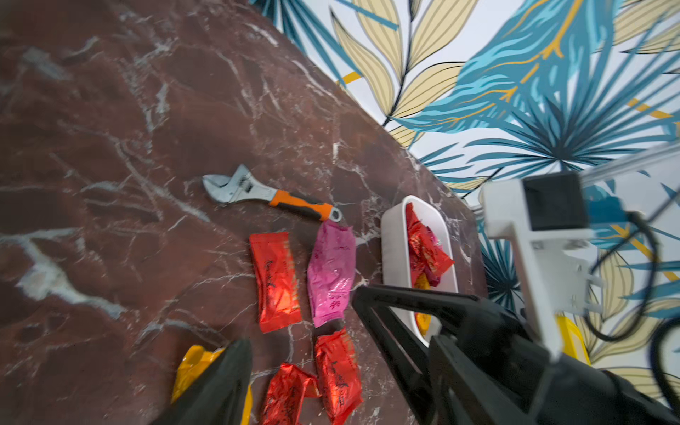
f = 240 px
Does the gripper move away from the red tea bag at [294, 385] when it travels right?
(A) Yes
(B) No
A
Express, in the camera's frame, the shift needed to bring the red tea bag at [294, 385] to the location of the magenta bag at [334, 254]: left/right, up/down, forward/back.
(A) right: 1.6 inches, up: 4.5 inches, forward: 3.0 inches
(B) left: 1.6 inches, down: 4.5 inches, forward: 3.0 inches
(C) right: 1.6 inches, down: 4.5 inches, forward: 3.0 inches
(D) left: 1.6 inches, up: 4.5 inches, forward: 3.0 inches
A
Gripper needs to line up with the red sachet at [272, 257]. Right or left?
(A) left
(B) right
A
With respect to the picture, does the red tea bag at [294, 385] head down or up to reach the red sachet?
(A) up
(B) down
A
